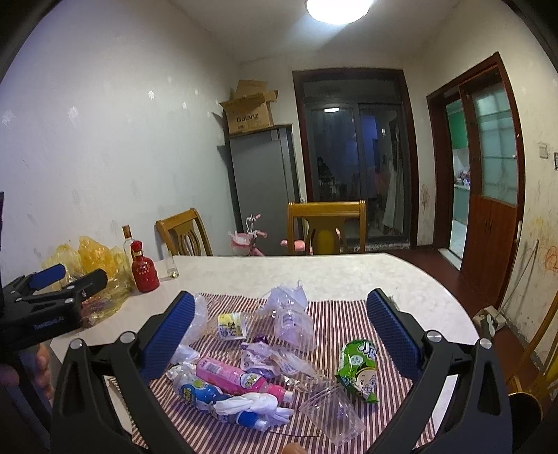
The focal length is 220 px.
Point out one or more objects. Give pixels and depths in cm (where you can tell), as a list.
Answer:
- pink bottle (231, 376): 28.3 cm
- green snack packet (359, 370): 26.3 cm
- red-striped placemat (342, 314): 49.0 cm
- blue-and-white bottle (206, 393): 24.2 cm
- clear plastic cup (331, 413)

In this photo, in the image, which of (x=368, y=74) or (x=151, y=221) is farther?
(x=368, y=74)

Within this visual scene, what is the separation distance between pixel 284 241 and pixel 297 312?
53.48 inches

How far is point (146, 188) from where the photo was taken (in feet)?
3.28

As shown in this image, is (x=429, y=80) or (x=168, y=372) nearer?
(x=168, y=372)

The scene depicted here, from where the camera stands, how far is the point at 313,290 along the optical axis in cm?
61.6

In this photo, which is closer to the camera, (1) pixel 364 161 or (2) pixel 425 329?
(2) pixel 425 329

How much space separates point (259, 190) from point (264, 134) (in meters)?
0.53

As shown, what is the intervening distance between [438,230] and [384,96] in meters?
1.92

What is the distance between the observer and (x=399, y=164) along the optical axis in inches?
97.93

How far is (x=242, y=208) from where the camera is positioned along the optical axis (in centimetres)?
206.0

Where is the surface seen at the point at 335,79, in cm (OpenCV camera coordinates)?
(70.3, -198.1, 224.2)

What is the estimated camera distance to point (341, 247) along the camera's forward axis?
1039 millimetres

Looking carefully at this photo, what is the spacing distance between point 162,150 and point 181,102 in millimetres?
464

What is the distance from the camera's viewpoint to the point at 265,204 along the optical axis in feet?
6.57

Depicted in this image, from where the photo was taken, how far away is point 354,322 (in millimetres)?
451

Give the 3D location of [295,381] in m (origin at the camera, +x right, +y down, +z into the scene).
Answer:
(0.022, 0.254, 0.294)

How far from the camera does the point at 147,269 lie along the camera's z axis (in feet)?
2.17
